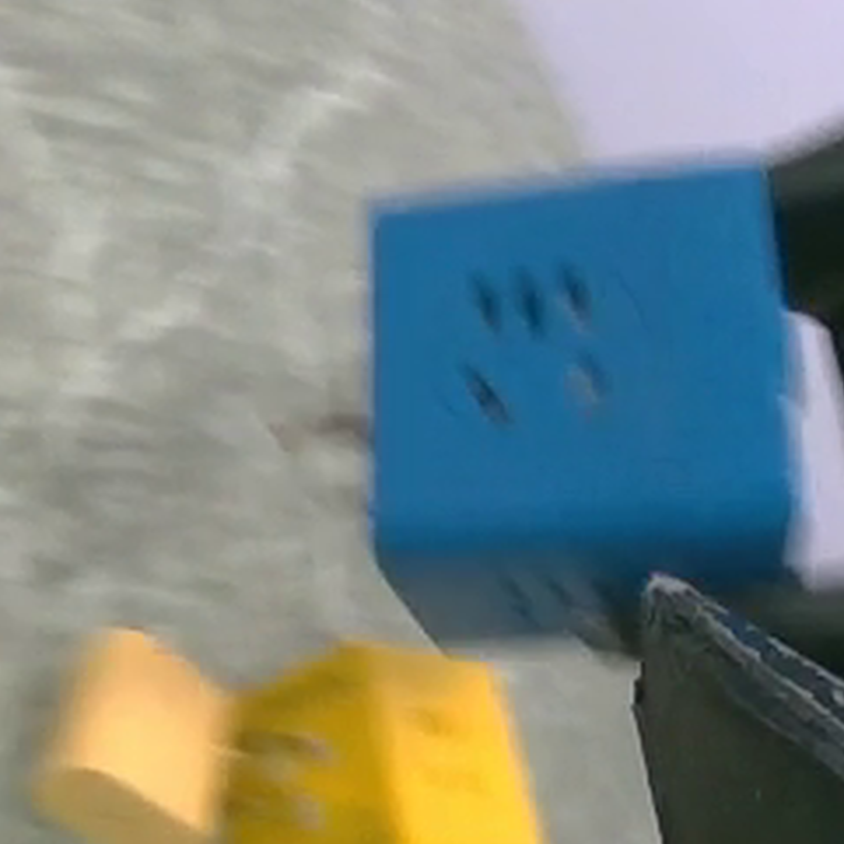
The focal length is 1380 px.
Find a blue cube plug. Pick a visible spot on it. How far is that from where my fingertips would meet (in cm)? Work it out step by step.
Where the fingertips would meet: pixel (252, 610), depth ~ 14.9 cm
Blue cube plug: pixel (579, 334), depth ~ 19.3 cm
Forward = object depth - fingertip depth = 19.3 - 14.9 = 4.4 cm
Right of the fingertips ~ 4.4 cm
Down from the fingertips ~ -3.3 cm
Distance = sqrt(forward**2 + right**2 + down**2) = sqrt(4.4**2 + 4.4**2 + (-3.3)**2) = 7.0 cm
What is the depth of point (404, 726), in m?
0.344
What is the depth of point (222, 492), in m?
0.433
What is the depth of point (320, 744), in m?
0.347
